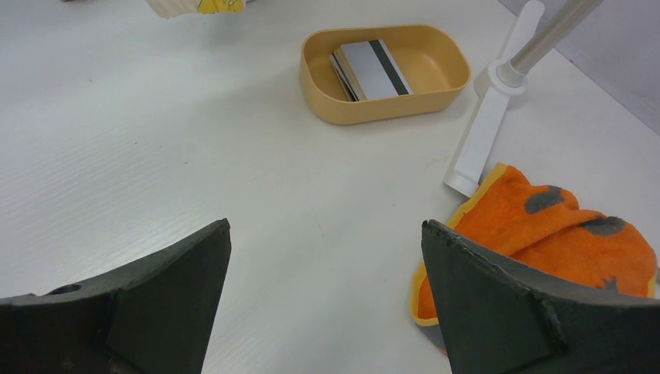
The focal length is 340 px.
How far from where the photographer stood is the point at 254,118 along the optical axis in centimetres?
34.9

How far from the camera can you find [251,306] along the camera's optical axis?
0.892 feet

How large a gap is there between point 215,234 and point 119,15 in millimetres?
376

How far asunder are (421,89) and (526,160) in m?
0.149

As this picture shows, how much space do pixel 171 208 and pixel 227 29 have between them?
0.228 metres

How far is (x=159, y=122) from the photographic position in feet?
1.072

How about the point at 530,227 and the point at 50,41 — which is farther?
the point at 50,41

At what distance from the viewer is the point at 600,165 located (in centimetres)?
41.3

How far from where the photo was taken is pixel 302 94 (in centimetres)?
37.3

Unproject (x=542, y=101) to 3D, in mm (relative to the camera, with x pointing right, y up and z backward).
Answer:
(285, 115, -444)

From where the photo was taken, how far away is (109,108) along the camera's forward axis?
323 millimetres

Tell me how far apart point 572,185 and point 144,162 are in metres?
0.463

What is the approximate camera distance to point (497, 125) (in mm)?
382

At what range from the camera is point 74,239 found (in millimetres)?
269

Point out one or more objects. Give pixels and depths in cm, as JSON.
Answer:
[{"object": "top card", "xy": [372, 69], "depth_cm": 36.3}, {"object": "dish", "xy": [385, 105], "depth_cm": 34.6}]

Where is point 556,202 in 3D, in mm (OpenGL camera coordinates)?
(221, -14, -324)

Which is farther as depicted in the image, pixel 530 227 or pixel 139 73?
pixel 139 73

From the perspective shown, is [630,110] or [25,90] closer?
[25,90]
